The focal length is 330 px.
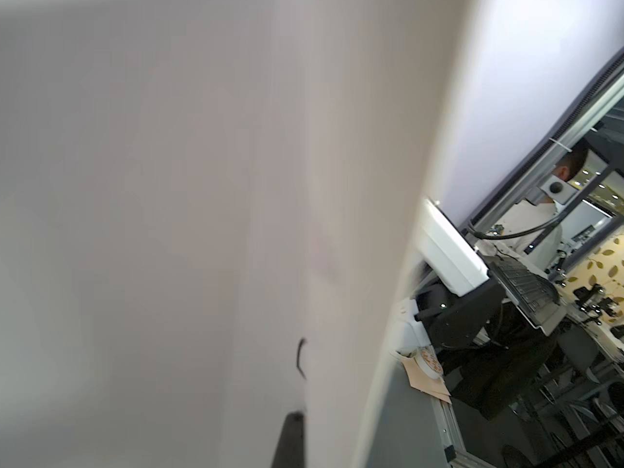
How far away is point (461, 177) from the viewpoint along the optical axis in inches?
29.08

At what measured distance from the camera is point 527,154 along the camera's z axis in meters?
0.714

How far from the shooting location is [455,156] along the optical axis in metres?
0.720

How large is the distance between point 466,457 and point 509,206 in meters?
0.573

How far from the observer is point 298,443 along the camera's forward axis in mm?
79

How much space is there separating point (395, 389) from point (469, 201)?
0.481 m

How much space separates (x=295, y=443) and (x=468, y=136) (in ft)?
2.441

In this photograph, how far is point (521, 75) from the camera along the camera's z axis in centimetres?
65.4

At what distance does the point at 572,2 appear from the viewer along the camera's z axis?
60.4 cm

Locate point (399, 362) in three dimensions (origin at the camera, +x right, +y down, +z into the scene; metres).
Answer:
(0.254, 0.353, 0.955)

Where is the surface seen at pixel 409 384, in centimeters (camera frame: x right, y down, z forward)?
(26.8, 39.0, 90.3)

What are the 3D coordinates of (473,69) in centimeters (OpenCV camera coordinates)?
(30.9, -29.6, 65.0)

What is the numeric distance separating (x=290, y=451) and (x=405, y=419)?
84.1 cm

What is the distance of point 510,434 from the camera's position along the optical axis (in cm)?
226.7

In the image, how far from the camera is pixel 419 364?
985mm

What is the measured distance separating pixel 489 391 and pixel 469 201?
1.638m

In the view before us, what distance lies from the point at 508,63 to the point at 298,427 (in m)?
0.761

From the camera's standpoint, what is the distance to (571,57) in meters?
0.638
